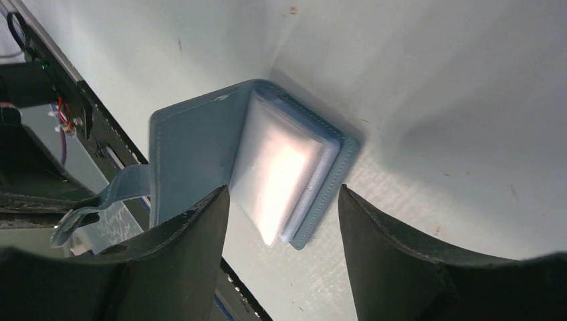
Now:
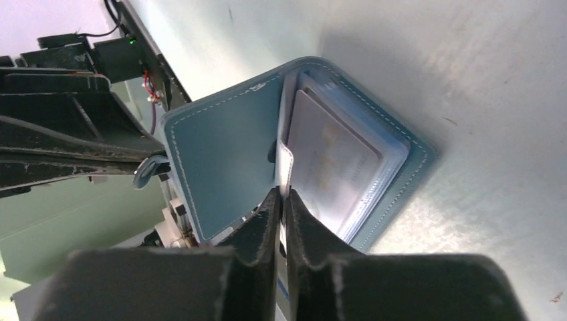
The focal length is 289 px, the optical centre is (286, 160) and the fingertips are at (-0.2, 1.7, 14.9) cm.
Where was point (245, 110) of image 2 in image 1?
[212, 115]
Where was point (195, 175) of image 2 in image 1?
[168, 169]
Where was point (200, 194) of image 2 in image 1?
[169, 186]
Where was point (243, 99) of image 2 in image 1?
[211, 106]
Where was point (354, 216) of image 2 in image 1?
[298, 209]
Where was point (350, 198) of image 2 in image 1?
[297, 189]
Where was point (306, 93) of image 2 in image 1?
[258, 107]
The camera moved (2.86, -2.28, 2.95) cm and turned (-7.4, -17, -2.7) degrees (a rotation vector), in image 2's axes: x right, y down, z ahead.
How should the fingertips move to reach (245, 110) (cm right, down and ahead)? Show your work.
In image 1: (212, 115)
Lens distortion: small
Without the rotation = (212, 115) rotated by (7.4, 17, 2.7) degrees = (302, 76)
Shift in x = 302 - 245 = 57 px
Pixels from centre = 302 - 286 = 16 px
Depth = (focal length * move right - pixels from centre * move ahead) / shift = (289 * 2.86 - 16 * 2.95) / 57 = (826.54 - 47.2) / 57 = 779.34 / 57 = 13.7 cm
Right of the camera = (x - centre x) * depth / focal length = (245 - 286) * 13.7 / 289 = -1.9 cm
Down from the camera = (y - centre y) * depth / focal length = (110 - 160) * 13.7 / 289 = -2.4 cm
Offset = (right, down, depth) - fingertips = (-1.9, -2.4, 13.7) - (-0.2, 1.7, 14.9) = (-1.7, -4.1, -1.2) cm
If I closed now, would that point be between the fingertips? no
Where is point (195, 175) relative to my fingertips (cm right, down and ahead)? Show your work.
In image 1: (168, 169)
Lens distortion: small
Without the rotation = (168, 169) rotated by (7.4, 17, 2.7) degrees = (260, 129)
Shift in x = 260 - 195 = 65 px
Pixels from centre = 260 - 286 = -26 px
Depth = (focal length * move right - pixels from centre * move ahead) / shift = (289 * 2.86 - (-26) * 2.95) / 65 = (826.54 - (-76.7)) / 65 = 903.24 / 65 = 13.9 cm
Right of the camera = (x - centre x) * depth / focal length = (195 - 286) * 13.9 / 289 = -4.4 cm
Down from the camera = (y - centre y) * depth / focal length = (175 - 160) * 13.9 / 289 = 0.7 cm
Offset = (right, down, depth) - fingertips = (-4.4, 0.7, 13.9) - (-0.2, 1.7, 14.9) = (-4.2, -1.0, -1.0) cm
If I closed now, would that point be between the fingertips? maybe
